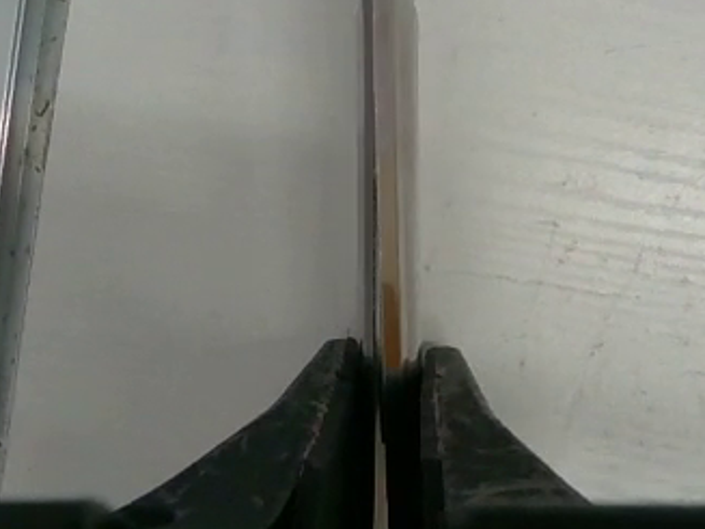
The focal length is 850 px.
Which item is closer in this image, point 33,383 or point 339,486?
point 339,486

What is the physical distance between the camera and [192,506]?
0.261 feet

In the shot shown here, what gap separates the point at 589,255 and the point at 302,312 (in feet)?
0.170

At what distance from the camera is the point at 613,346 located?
14.6 centimetres

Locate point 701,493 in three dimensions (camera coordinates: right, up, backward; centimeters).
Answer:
(6.2, -4.1, -14.5)

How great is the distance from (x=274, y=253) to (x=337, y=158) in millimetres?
20

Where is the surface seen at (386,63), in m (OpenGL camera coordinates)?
(0.006, 0.035, -0.148)

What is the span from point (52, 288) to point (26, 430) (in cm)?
2.7

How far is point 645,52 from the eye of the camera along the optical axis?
14.4 centimetres

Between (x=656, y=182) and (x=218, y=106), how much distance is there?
0.079 m

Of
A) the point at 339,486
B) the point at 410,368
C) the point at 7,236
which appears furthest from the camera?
the point at 7,236

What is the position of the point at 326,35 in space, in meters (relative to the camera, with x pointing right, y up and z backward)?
(-0.004, 0.040, -0.151)

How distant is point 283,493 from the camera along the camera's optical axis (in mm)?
84

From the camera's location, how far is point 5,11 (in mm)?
166

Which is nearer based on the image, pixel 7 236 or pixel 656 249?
pixel 656 249

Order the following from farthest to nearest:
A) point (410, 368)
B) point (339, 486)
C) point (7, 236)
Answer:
point (7, 236), point (410, 368), point (339, 486)

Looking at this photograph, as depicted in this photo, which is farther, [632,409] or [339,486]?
[632,409]

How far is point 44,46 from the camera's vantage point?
160mm

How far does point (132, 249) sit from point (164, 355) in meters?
0.020

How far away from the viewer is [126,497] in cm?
15.8

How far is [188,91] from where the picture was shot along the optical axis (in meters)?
0.154

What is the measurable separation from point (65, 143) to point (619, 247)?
3.98 inches

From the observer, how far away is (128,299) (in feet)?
0.514
